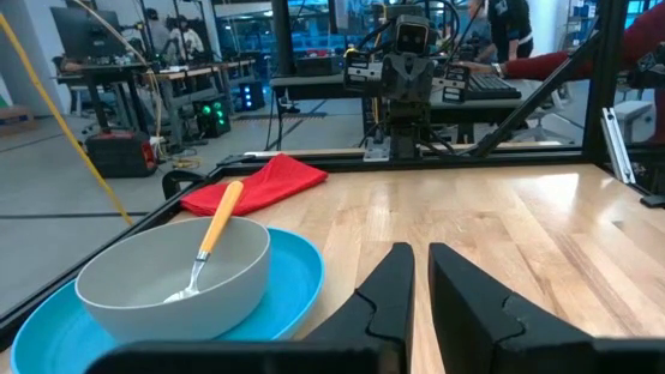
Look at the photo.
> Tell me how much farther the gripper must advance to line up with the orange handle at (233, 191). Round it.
32 cm
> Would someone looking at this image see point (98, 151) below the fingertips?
nope
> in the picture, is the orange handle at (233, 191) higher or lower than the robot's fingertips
higher
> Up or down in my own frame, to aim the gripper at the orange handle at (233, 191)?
down
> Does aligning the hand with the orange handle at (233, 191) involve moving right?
nope
